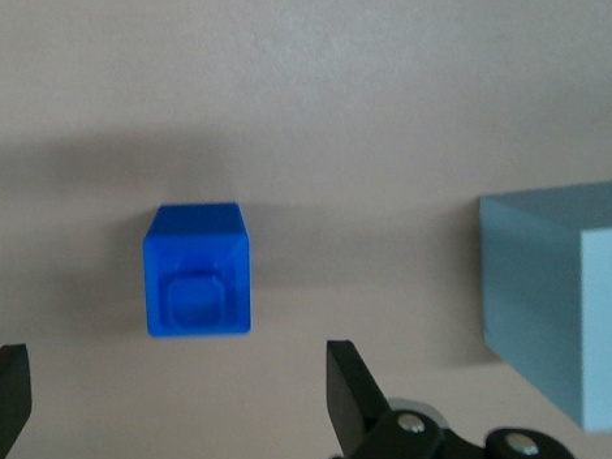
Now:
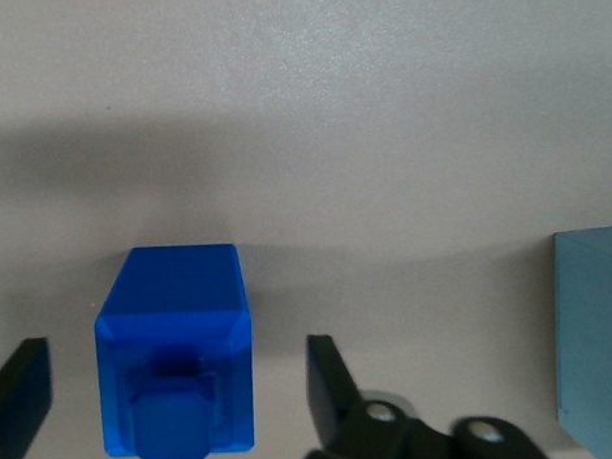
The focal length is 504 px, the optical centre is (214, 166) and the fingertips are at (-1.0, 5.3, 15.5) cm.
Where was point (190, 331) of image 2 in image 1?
[207, 246]
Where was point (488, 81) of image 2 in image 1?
[427, 81]
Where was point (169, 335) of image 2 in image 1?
[193, 249]
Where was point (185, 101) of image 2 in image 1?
[201, 95]
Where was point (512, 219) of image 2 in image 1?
[446, 184]
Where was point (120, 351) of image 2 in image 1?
[160, 261]
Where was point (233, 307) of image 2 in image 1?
[237, 231]
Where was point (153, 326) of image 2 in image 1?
[182, 244]
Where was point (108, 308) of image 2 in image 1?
[151, 233]
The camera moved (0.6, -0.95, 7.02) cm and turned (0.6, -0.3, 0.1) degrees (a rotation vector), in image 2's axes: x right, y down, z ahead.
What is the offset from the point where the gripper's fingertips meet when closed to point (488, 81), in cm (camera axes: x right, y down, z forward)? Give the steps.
Match in image 1: (427, 81)
Lens distortion: small
With the camera's turn undone = (427, 81) rotated by (-0.6, 0.3, -0.1) degrees = (430, 86)
Shift in x = 430 − 488 = -58 px
Pixels from centre = 430 − 214 = 216 px
Depth = (focal length × move right − pixels from centre × move ahead) ÷ shift = (504 × 0.6 − 216 × 7.02) ÷ (-58) = (302.4 − 1516.32) ÷ (-58) = -1213.92 ÷ (-58) = 20.9 cm
Right of the camera ≈ 11.5 cm
Down from the camera ≈ -3.6 cm
From the fingertips = (right, down, depth) − fingertips = (11.5, -3.6, 20.9) − (-1.0, 5.3, 15.5) = (12.5, -8.9, 5.4) cm
Between the fingers? no
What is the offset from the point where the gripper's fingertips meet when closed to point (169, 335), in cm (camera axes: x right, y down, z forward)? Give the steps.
Match in image 1: (193, 249)
Lens distortion: small
With the camera's turn undone = (193, 249) rotated by (-0.6, 0.3, -0.1) degrees = (196, 254)
Shift in y = 254 − 335 = -81 px
Pixels from centre = 254 − 166 = 88 px
Depth = (focal length × move down − pixels from centre × move ahead) ÷ shift = (504 × (-0.95) − 88 × 7.02) ÷ (-81) = (-478.8 − 617.76) ÷ (-81) = -1096.56 ÷ (-81) = 13.5 cm
Right of the camera = (x − centre x) × depth ÷ focal length = (169 − 214) × 13.5 ÷ 504 = -1.2 cm
Down from the camera = (y − centre y) × depth ÷ focal length = (335 − 166) × 13.5 ÷ 504 = 4.5 cm
From the fingertips = (right, down, depth) − fingertips = (-1.2, 4.5, 13.5) − (-1.0, 5.3, 15.5) = (-0.2, -0.8, -2.0) cm
Between the fingers? yes
